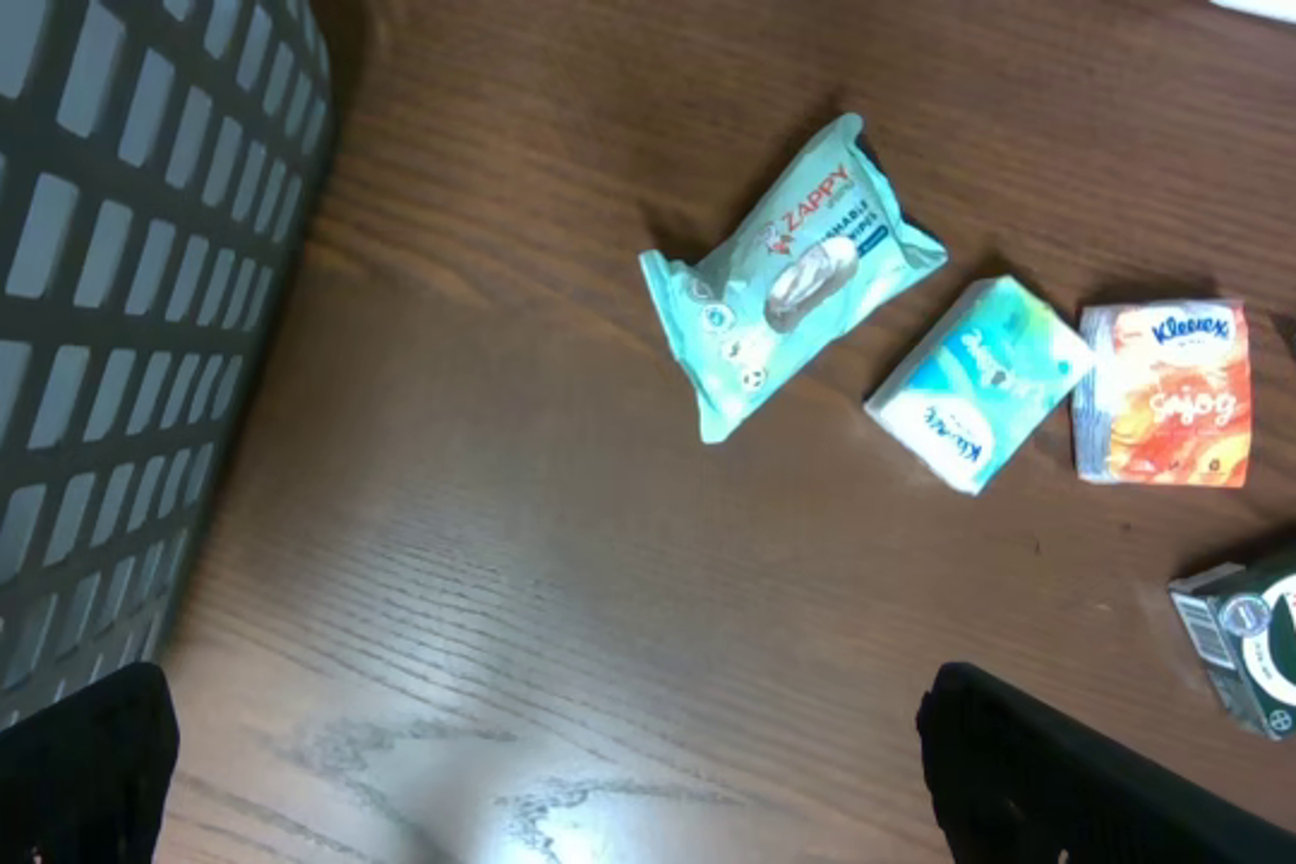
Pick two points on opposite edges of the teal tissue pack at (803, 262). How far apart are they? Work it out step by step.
Physical span ~ 10.4 cm
Endpoints: (673, 353), (896, 199)
Apparent span = sqrt((896 - 673)**2 + (353 - 199)**2) = 271 px
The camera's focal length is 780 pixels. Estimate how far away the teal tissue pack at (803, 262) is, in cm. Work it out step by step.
Depth = focal length * physical span / apparent span = 780 * 10.4 / 271 = 29.9 cm
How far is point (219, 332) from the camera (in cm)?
29.0
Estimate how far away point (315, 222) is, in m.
0.348
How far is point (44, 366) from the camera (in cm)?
18.3
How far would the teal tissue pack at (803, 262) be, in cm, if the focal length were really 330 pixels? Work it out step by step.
Depth = focal length * physical span / apparent span = 330 * 10.4 / 271 = 12.7 cm
